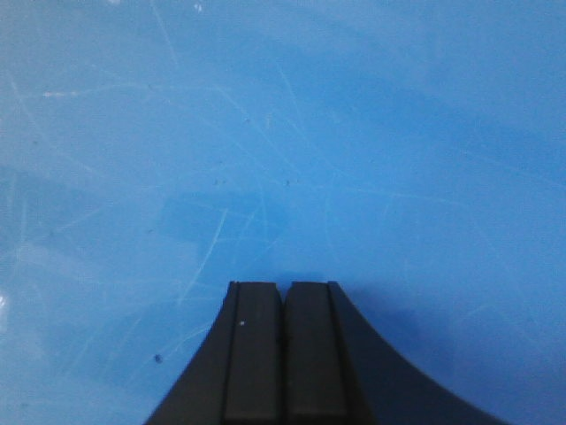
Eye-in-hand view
Need depth of the spot at pixel (110, 42) from the camera. [centimeters] Just the number. Answer: 12.6
distance from camera to the spot at pixel (17, 344)? [centimeters] Just the number. Answer: 12.6
How far does the camera sit from the spot at pixel (25, 50)? [centimeters] Just the number. Answer: 12.4
what depth is the spot at pixel (201, 193) at
[centimeters] Just the number. Answer: 13.0
distance from camera to the spot at pixel (62, 383)? [centimeters] Just the number. Answer: 12.8
distance camera the spot at pixel (73, 343)
[centimeters] Just the number. Answer: 12.9
